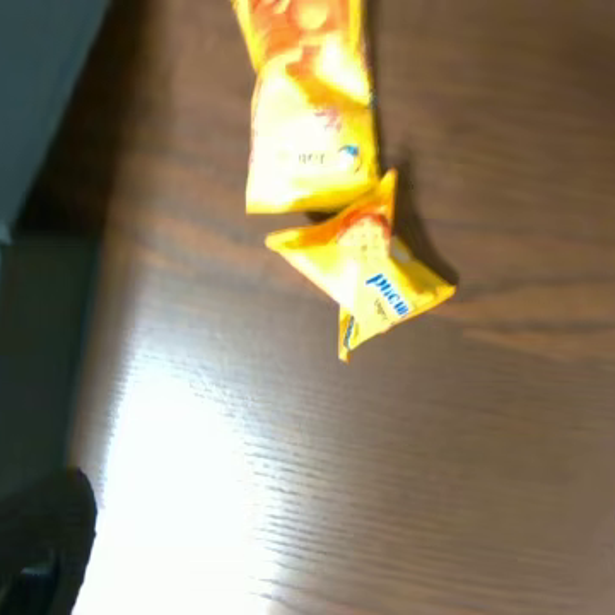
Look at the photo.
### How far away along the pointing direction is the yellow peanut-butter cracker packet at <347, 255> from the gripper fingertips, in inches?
6.1 in

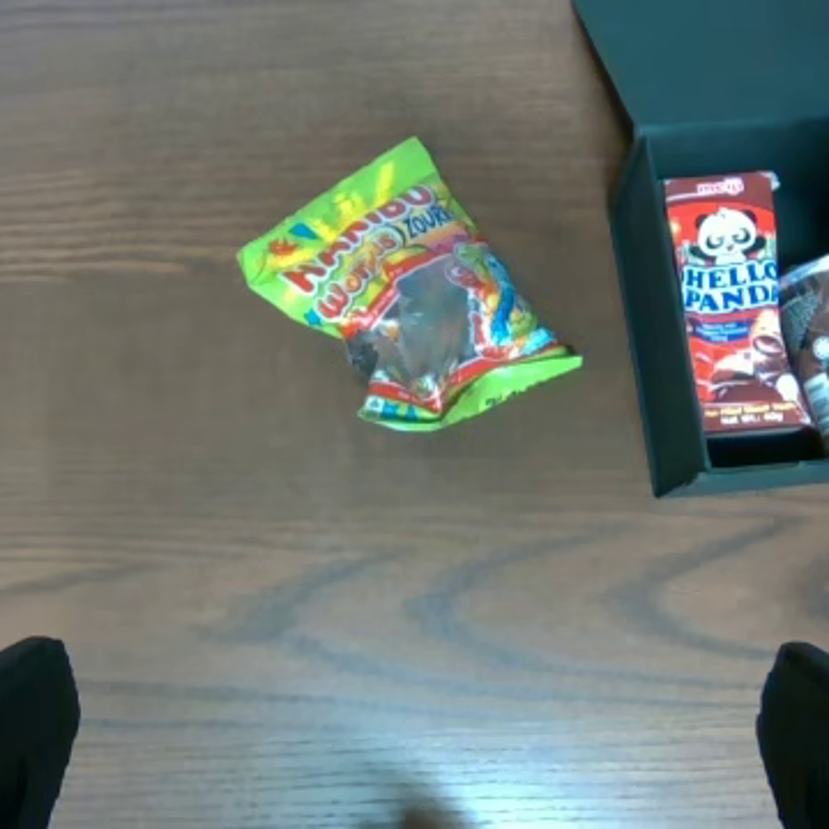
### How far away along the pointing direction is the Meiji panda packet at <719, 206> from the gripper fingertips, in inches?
13.2 in

